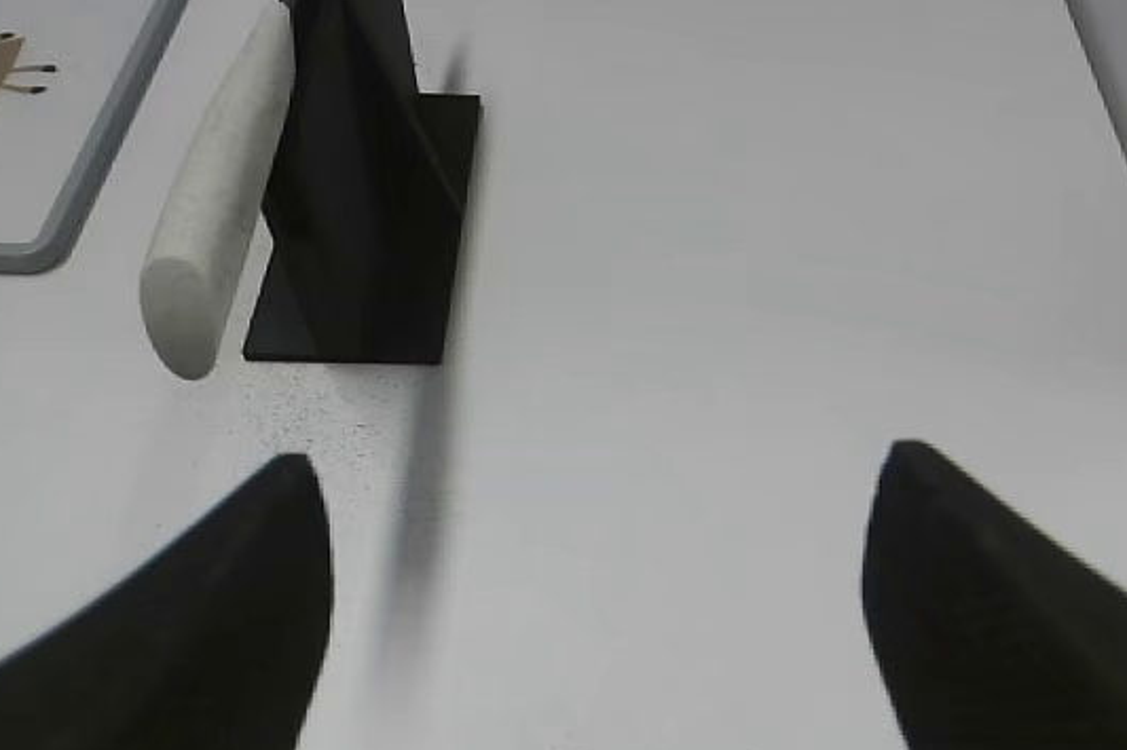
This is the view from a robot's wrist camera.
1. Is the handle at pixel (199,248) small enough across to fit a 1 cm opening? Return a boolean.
false
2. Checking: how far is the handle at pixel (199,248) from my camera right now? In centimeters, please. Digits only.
26
